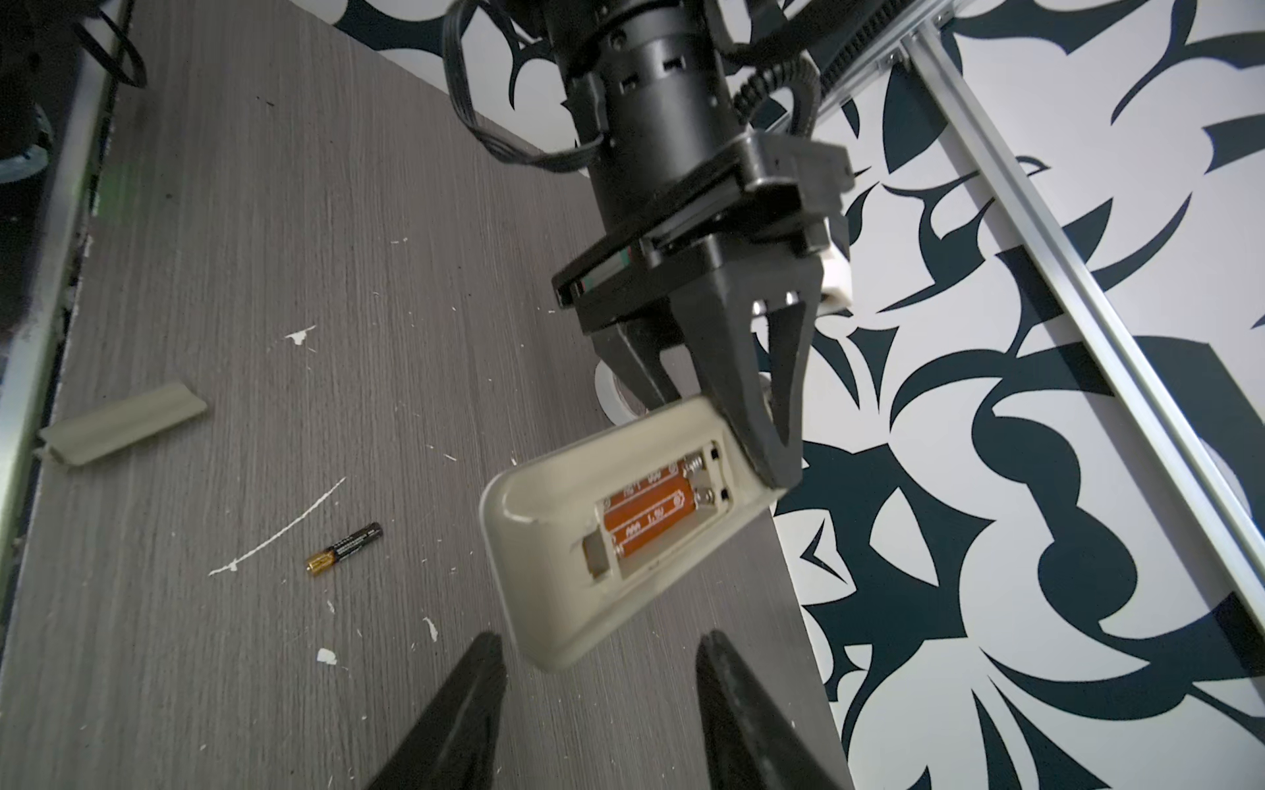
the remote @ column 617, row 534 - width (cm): 5.2
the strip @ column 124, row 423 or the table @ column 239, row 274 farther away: table
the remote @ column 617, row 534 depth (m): 0.123
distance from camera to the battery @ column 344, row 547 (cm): 27.1
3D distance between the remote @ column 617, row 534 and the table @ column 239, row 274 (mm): 320
